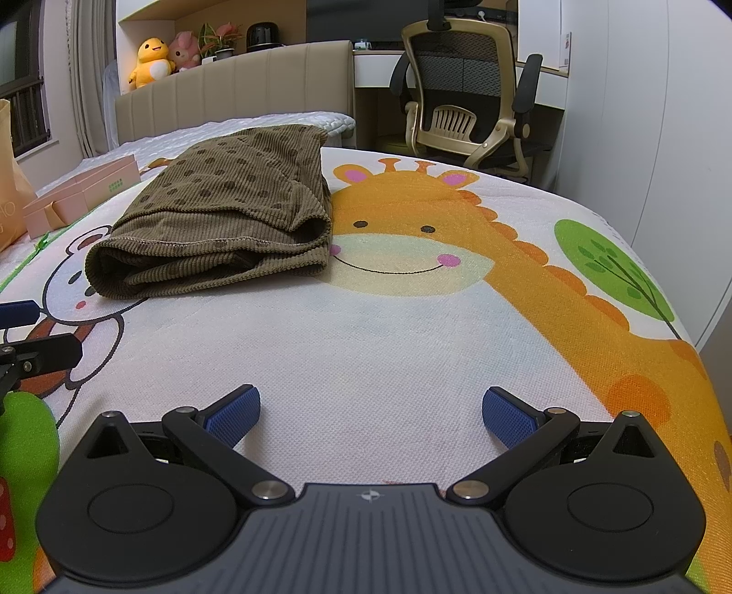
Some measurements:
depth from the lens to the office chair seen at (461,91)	110.2 centimeters
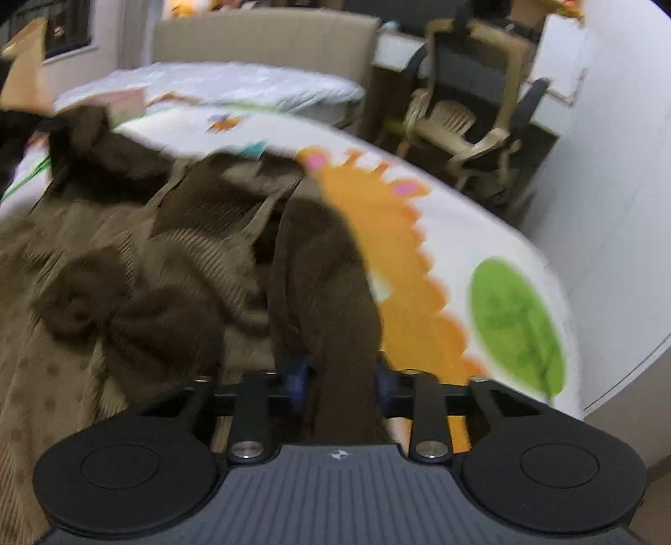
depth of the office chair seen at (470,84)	100.8 centimeters
